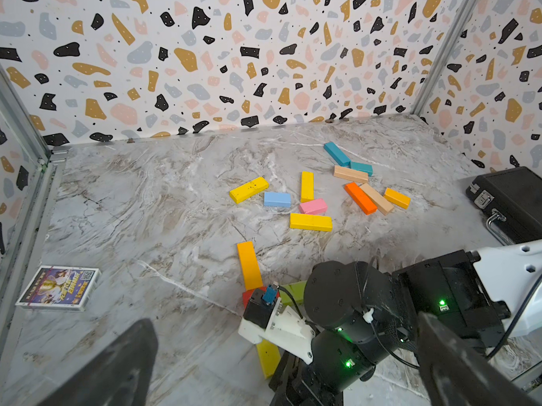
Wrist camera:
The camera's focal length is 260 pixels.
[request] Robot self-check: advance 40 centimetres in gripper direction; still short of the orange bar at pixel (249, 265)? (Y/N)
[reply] N
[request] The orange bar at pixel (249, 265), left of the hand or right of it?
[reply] left
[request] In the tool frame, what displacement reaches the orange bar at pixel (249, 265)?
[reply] left by 6.3 centimetres, down by 25.3 centimetres, forward by 29.7 centimetres
